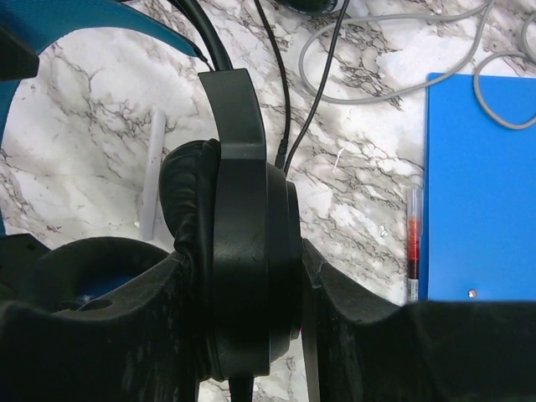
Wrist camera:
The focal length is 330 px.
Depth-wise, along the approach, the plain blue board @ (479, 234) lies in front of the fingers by 8.6 cm.
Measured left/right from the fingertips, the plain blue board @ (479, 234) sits 19.5 cm right.
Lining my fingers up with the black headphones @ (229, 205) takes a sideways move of 0.8 cm left.
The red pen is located 21.2 cm from the end effector's fingertips.
